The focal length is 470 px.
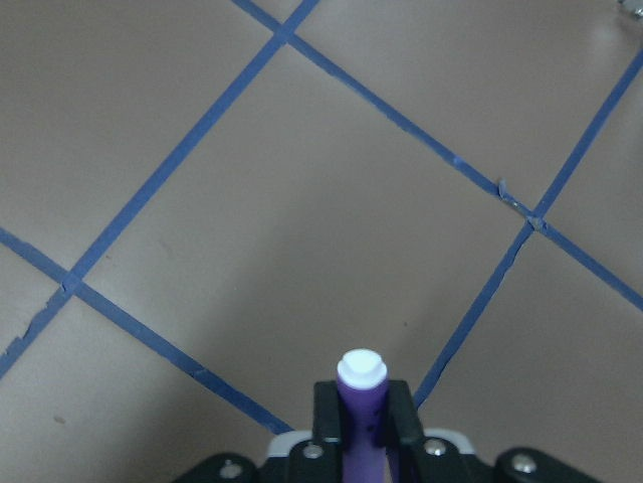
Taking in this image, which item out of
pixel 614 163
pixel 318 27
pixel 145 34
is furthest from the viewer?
pixel 614 163

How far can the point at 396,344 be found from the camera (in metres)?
0.340

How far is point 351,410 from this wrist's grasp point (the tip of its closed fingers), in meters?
0.023

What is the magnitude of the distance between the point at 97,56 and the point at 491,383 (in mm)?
374

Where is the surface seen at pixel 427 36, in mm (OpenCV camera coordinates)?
(84, -168, 379)

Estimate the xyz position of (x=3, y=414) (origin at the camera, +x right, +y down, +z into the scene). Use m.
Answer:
(-0.204, 0.108, 0.294)

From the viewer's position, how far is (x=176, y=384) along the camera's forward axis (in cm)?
31.3

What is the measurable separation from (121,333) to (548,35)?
0.413 m

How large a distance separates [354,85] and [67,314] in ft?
0.863

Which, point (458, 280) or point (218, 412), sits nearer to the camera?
point (218, 412)

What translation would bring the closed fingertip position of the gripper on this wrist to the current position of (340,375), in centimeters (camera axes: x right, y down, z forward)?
(-0.7, -1.6, -1.4)

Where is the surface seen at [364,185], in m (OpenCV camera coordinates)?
(0.030, -0.044, 0.352)

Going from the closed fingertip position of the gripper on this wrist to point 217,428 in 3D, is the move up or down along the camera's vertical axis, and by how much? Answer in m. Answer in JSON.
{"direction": "down", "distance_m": 0.067}

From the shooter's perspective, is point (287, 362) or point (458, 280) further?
point (458, 280)

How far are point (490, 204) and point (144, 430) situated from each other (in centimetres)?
29.9

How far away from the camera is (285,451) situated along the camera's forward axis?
113mm

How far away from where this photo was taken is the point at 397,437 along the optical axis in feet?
0.393

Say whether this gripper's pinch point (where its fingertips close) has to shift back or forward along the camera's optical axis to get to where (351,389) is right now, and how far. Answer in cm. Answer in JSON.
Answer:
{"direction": "back", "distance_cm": 1.9}

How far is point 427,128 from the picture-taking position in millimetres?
367

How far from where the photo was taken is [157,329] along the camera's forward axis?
0.316 m

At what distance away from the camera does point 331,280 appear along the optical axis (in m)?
0.339

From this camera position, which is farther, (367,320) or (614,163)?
(614,163)

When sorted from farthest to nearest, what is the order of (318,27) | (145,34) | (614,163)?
(614,163) → (318,27) → (145,34)

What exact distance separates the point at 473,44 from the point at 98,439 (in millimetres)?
404

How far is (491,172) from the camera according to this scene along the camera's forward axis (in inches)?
14.59

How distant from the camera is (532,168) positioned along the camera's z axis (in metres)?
0.377

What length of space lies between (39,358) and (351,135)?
0.264 meters
